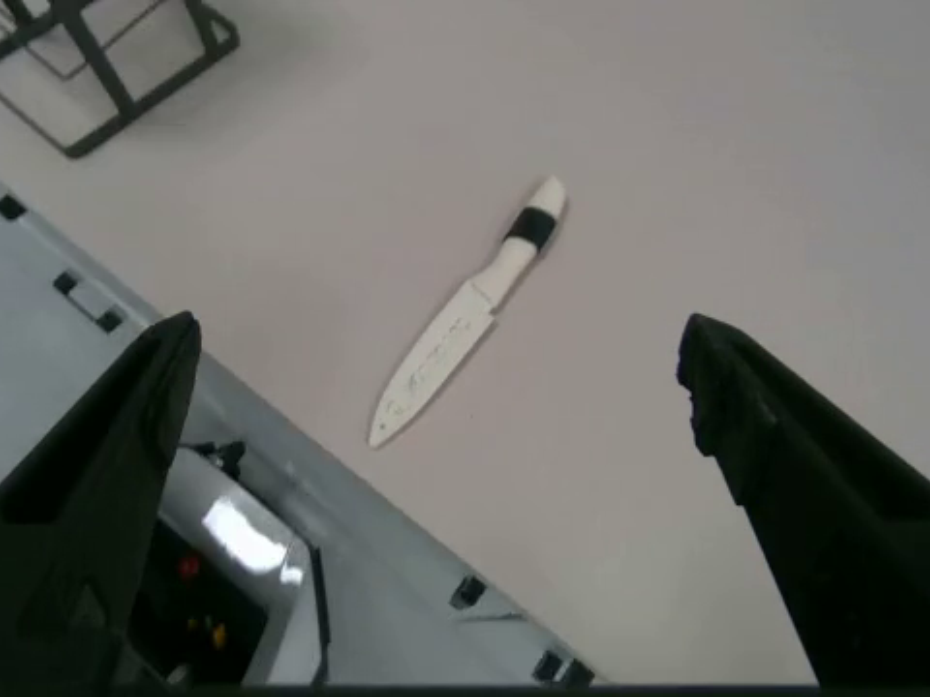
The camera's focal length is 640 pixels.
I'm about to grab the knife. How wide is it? 1.0 inches
